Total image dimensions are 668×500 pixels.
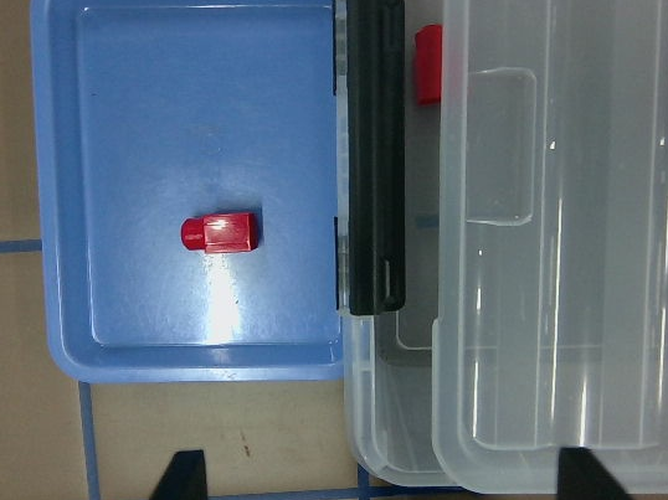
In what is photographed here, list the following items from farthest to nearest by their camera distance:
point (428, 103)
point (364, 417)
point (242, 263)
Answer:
point (242, 263) > point (428, 103) > point (364, 417)

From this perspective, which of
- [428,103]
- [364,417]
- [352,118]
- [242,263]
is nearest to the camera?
[352,118]

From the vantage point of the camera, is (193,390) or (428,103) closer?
(428,103)

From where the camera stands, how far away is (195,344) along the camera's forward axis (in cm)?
49.6

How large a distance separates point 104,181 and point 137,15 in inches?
5.48

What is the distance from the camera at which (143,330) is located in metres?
0.495

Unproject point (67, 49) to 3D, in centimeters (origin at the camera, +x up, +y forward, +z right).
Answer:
(16.3, 46.6, -21.6)

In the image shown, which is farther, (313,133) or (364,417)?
(313,133)

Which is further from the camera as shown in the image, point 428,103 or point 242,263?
point 242,263

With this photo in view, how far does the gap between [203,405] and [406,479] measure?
0.228m

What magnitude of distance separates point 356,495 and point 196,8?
17.24 inches

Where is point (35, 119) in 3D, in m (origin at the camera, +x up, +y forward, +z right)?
(0.103, 0.456, -0.236)

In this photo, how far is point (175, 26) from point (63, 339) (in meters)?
0.272

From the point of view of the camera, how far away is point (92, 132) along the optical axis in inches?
18.90

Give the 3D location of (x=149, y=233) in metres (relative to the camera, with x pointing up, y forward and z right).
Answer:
(0.014, 0.488, -0.156)

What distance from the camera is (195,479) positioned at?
0.134 m

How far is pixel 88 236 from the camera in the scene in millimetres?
487

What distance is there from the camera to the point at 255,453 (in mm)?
507

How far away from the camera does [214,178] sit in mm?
483

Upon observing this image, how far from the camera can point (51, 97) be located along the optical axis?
45.5 cm

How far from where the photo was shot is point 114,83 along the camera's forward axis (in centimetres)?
47.6

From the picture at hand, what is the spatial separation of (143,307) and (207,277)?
61 millimetres

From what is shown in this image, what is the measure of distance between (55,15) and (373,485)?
0.472m
